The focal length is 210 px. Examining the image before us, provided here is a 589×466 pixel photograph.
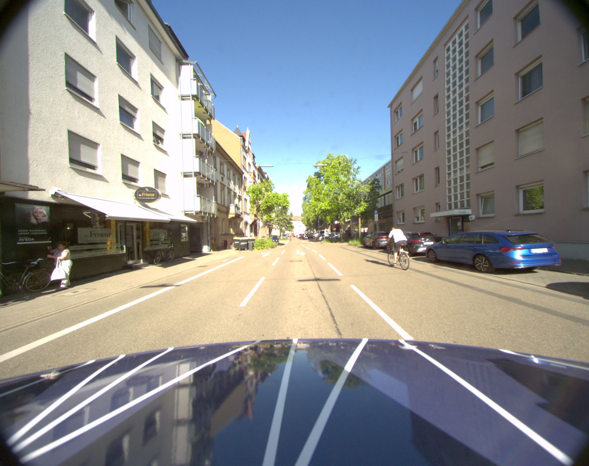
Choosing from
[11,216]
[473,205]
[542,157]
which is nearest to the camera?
[11,216]

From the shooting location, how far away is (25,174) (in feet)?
20.7

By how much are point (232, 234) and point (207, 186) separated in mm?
8272

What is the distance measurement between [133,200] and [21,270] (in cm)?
522

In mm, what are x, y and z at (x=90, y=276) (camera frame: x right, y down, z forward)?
(-8061, 1624, 8120)

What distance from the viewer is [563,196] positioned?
27.6ft

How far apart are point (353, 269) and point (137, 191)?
11.2m

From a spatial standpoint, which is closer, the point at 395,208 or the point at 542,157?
the point at 542,157

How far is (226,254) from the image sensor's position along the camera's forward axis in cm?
1851

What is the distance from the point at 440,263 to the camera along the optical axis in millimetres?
10263

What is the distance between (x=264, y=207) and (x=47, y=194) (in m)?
17.0

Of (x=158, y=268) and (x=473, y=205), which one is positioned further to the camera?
(x=473, y=205)

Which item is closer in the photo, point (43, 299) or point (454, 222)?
point (43, 299)

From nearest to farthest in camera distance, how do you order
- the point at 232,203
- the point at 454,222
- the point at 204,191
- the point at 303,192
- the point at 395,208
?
the point at 454,222, the point at 204,191, the point at 395,208, the point at 232,203, the point at 303,192

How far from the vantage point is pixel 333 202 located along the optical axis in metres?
33.7

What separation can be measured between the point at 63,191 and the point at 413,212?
74.7ft

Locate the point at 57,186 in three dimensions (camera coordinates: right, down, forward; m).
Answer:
(-8.24, -1.67, 7.15)

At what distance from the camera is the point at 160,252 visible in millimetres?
11755

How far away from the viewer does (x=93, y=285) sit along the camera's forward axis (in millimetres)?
7621

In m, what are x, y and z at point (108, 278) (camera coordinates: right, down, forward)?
(-7.91, 1.81, 8.76)

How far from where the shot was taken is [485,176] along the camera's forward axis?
1189cm

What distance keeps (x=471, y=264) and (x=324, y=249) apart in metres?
13.9

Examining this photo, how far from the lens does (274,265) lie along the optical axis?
36.9 ft
